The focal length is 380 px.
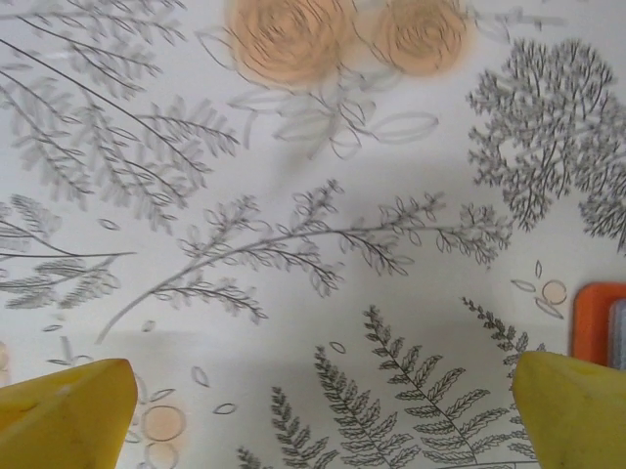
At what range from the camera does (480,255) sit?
0.116 m

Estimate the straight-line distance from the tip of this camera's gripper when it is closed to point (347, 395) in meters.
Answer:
0.027

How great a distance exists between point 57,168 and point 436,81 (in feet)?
0.401

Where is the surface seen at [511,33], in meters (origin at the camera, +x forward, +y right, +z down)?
(0.119, 0.061, -0.063)

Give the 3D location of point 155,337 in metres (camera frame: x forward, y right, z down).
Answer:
(0.117, -0.050, 0.032)

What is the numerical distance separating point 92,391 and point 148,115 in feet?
0.266

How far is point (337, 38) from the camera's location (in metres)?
0.119

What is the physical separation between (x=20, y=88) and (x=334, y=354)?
129mm

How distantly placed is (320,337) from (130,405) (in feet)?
0.175

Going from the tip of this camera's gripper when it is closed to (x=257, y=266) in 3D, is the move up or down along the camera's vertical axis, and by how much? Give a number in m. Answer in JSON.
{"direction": "up", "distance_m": 0.025}

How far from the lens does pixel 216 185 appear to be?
118mm

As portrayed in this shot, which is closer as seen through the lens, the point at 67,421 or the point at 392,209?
the point at 67,421

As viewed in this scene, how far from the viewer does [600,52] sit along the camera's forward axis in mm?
118

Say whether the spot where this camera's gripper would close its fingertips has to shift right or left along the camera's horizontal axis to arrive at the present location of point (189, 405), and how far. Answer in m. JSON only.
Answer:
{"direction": "left", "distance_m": 0.041}

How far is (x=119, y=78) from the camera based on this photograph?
120 millimetres

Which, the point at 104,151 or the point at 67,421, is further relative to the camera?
the point at 104,151

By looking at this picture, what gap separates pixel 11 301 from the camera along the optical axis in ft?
0.385

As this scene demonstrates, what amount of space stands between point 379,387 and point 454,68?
0.101 meters

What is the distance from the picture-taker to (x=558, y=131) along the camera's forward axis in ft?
0.385

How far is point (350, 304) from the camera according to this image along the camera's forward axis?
0.116m

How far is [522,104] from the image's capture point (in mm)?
118

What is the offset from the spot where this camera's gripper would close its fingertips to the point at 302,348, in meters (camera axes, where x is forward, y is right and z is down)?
(0.022, -0.006, 0.000)

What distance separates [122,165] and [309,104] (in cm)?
6.2

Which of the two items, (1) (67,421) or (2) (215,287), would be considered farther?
(2) (215,287)

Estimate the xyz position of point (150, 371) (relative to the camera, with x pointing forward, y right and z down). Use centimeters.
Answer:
(11.6, -5.1, 4.2)
